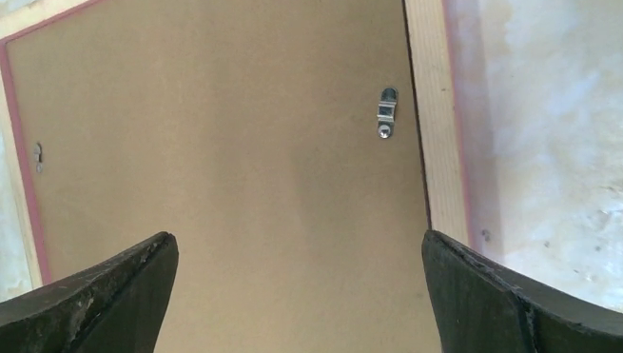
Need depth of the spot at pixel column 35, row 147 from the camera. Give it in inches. 13 inches
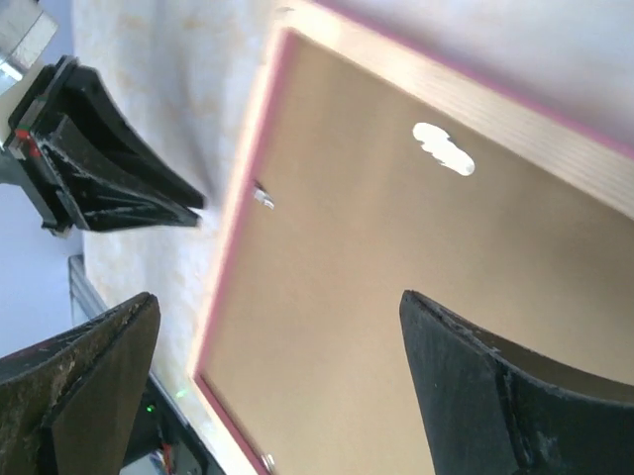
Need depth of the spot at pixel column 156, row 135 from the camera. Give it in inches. 15 inches
